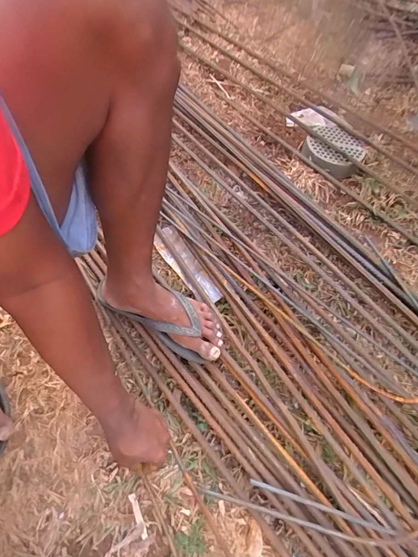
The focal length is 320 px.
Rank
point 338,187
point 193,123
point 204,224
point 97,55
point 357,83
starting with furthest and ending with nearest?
point 357,83, point 193,123, point 338,187, point 204,224, point 97,55

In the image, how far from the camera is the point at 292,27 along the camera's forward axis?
57.00 inches

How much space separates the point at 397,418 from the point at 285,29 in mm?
1656

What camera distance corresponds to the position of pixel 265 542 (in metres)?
0.541

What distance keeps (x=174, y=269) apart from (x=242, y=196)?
311mm

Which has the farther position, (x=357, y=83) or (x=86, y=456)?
(x=357, y=83)

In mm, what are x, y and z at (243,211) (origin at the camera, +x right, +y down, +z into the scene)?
(94, -183, 883)

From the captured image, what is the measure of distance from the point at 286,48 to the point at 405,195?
0.916 metres

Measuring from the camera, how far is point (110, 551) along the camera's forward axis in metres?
0.533

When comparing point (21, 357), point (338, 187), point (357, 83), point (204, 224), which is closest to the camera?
point (21, 357)

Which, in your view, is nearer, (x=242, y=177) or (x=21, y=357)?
(x=21, y=357)

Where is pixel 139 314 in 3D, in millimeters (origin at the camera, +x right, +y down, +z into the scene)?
(-131, 68, 614)

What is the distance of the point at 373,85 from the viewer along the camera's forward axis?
120.5 centimetres

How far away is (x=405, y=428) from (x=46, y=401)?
67.9 centimetres

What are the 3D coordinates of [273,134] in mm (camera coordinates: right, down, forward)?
(202, -453, 1024)

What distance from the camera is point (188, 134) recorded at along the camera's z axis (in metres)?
0.992

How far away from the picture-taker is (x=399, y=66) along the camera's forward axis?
1196 mm

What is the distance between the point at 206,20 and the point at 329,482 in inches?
69.42

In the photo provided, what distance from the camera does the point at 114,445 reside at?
47.7 cm

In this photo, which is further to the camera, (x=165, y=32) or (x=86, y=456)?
(x=86, y=456)

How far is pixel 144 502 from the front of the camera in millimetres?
571

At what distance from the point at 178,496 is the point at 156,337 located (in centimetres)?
28.0

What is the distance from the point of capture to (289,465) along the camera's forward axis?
0.566 m
